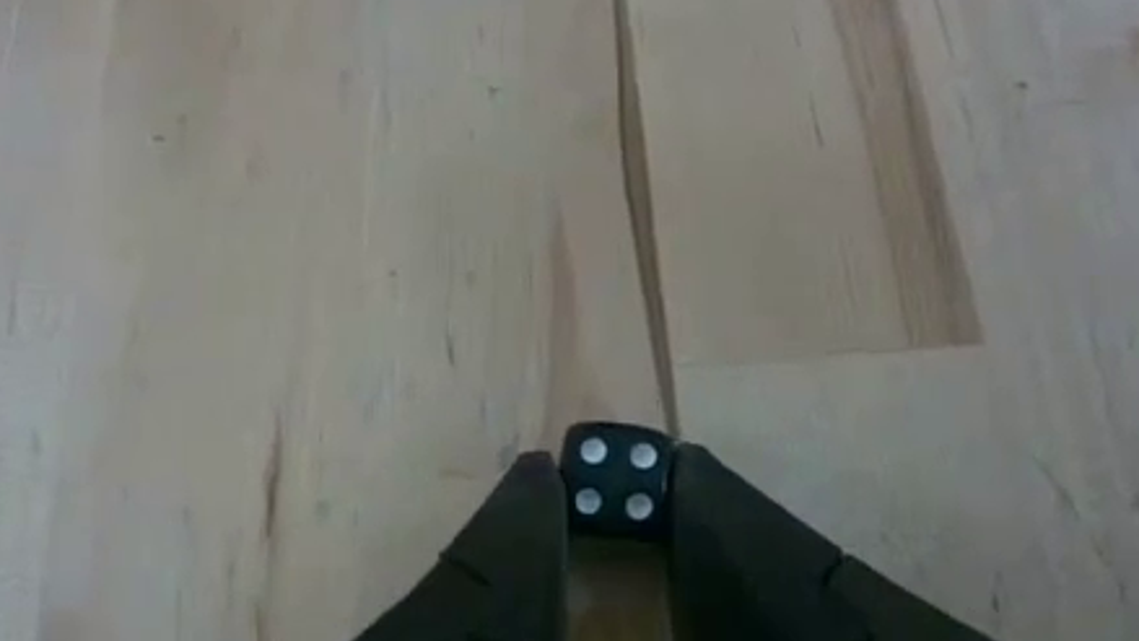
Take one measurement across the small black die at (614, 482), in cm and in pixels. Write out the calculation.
True size ≈ 1.3 cm
Endpoints: (609, 535), (621, 424)
Size in the image = √((621 - 609)² + (535 - 424)²) = 112 px
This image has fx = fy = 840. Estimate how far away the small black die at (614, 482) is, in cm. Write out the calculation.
Distance = focal length · true size / size in the image = 840 · 1.3 / 112 = 9.8 cm
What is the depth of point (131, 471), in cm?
11.7
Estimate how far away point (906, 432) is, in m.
0.113
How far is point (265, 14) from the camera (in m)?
0.141
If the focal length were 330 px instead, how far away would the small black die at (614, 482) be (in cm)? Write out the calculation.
Distance = focal length · true size / size in the image = 330 · 1.3 / 112 = 3.8 cm
